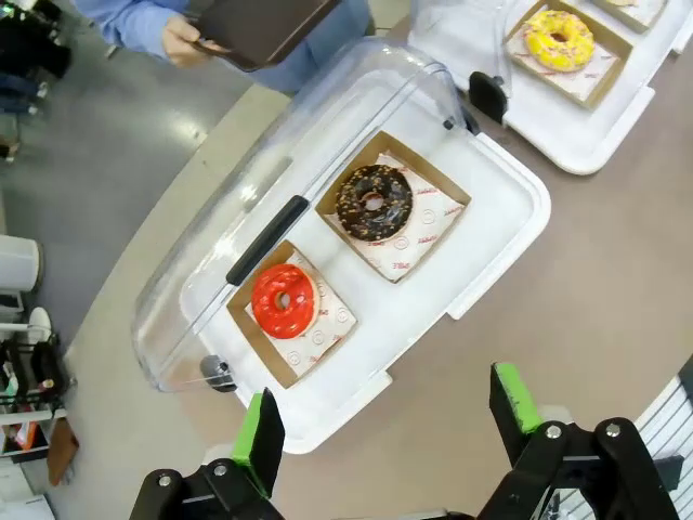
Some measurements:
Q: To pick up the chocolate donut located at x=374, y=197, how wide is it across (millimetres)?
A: approx. 88 mm
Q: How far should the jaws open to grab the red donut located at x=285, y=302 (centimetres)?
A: approx. 9.0 cm
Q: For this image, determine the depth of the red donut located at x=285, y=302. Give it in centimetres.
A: approx. 49.1 cm
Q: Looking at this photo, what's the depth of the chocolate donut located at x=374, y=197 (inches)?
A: approx. 17.8 in
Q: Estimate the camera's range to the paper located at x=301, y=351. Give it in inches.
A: approx. 19.4 in
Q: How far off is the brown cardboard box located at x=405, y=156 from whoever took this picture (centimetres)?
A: approx. 46.1 cm
